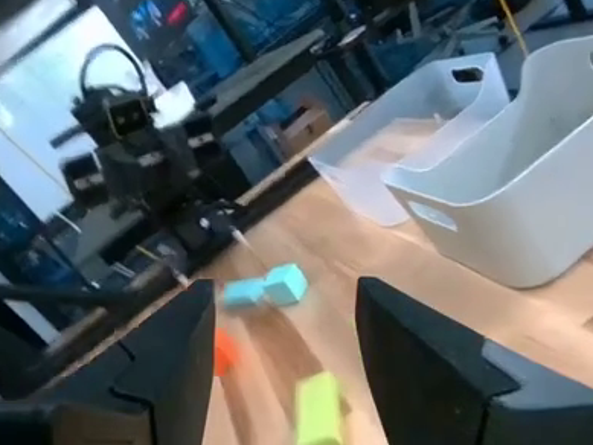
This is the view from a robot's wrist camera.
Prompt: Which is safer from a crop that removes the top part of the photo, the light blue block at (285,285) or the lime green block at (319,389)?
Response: The lime green block

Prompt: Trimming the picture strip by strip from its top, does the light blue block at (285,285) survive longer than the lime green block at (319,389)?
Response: No

